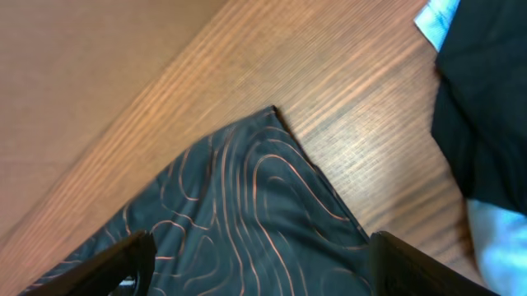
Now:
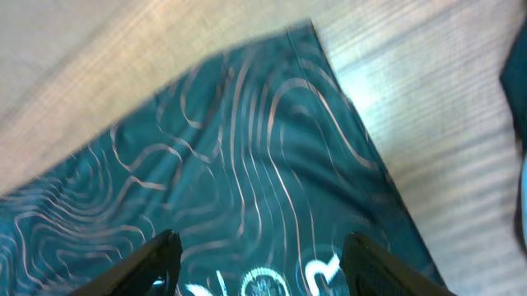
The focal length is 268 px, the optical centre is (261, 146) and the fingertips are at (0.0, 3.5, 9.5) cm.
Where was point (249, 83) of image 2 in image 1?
[231, 159]
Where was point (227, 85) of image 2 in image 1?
[214, 163]
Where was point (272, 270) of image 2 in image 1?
out of view
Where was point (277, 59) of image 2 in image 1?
[250, 137]
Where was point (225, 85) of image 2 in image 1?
[212, 163]
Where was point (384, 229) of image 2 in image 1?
[363, 277]
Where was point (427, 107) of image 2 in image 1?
[381, 164]
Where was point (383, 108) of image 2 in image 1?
[345, 169]
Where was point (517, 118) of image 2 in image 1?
[453, 166]
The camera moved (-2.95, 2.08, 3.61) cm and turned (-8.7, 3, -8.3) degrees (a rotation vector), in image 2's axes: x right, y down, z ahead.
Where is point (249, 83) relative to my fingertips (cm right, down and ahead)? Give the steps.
Same point in image 1: (231, 159)
Lens distortion: small
Without the rotation = (231, 159) rotated by (8.7, -3, 8.3) degrees = (218, 113)
Parallax in x = 218 - 249 = -31 px
Pixels from centre = 218 - 261 = -43 px
Depth = (focal length × move right - pixels from centre × move ahead) / parallax = (268 × (-2.95) - (-43) × 3.61) / (-31) = (-790.6 - (-155.23)) / (-31) = -635.37 / (-31) = 20.5 cm
Right of the camera = (x - centre x) × depth / focal length = (249 - 261) × 20.5 / 268 = -0.9 cm
Down from the camera = (y - centre y) × depth / focal length = (83 - 146) × 20.5 / 268 = -4.8 cm
From the fingertips = (right, down, depth) - fingertips = (-0.9, -4.8, 20.5) - (0.0, 3.5, 9.5) = (-0.9, -8.3, 11.0) cm
Would closing now pinch that exact spot? no
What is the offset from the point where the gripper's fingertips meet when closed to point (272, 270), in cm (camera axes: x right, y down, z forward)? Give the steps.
Same point in image 1: out of view, so can't triangulate
Depth by eye ≈ 21.1 cm
Right of the camera = (x - centre x) × depth / focal length = (272 - 261) × 21.1 / 268 = 0.9 cm
Down from the camera = (y - centre y) × depth / focal length = (270 - 146) × 21.1 / 268 = 9.8 cm
From the fingertips = (right, down, depth) - fingertips = (0.9, 9.8, 21.1) - (0.0, 3.5, 9.5) = (0.9, 6.3, 11.6) cm
Would closing now pinch that exact spot? no
